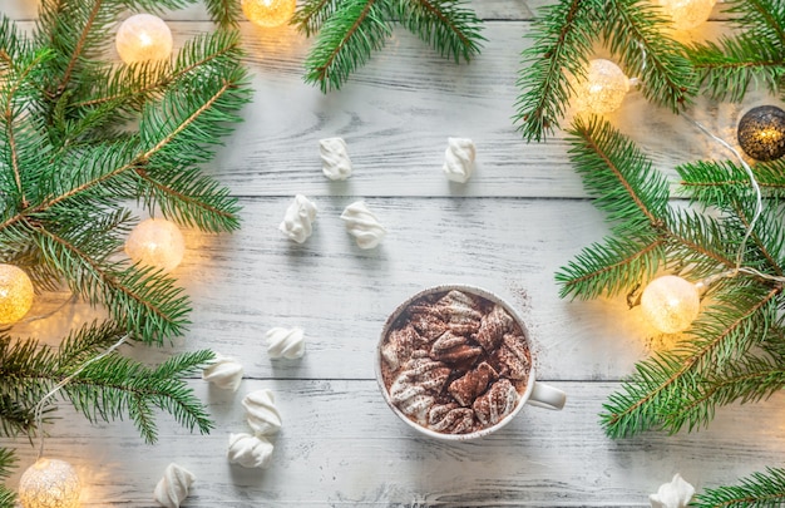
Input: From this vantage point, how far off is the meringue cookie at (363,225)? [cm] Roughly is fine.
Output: Somewhere near 83 centimeters.
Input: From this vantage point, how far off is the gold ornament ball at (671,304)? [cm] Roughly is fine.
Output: Somewhere near 79 centimeters.
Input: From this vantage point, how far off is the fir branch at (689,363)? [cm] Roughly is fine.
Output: Somewhere near 79 centimeters.
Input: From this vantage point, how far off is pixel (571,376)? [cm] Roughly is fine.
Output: Somewhere near 83 centimeters.
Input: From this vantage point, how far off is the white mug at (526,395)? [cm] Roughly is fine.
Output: Somewhere near 77 centimeters.
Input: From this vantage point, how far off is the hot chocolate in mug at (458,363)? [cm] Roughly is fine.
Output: Somewhere near 77 centimeters.
